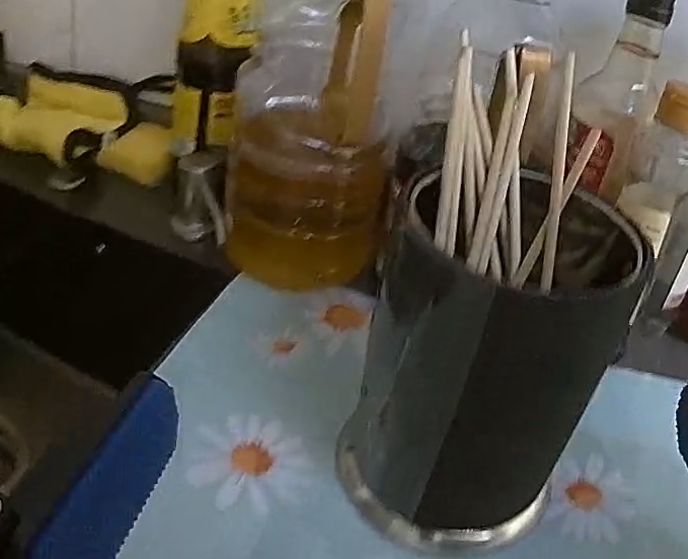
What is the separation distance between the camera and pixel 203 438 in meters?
0.33

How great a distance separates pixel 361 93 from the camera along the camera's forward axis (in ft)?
1.20

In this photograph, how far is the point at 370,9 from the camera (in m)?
0.34

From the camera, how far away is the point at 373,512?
0.30 meters

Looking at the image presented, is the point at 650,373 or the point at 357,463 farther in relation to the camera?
the point at 650,373

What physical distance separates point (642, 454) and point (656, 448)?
0.041 ft

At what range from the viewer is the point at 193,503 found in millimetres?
295

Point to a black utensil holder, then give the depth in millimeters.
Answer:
(494, 355), 217 millimeters

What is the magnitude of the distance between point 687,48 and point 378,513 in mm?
375

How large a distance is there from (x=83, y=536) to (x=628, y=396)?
0.39m

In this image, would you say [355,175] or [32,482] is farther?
[355,175]

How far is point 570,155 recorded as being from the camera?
393 millimetres

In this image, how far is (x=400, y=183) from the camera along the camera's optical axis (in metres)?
0.39

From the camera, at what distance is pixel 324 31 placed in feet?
1.29

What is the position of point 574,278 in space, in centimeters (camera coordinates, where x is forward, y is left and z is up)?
(27.8, -10.7, -0.1)

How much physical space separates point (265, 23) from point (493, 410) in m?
0.33

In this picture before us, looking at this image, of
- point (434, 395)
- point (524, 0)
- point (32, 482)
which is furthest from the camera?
point (524, 0)

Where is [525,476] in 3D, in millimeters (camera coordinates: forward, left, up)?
(271, -81, -93)
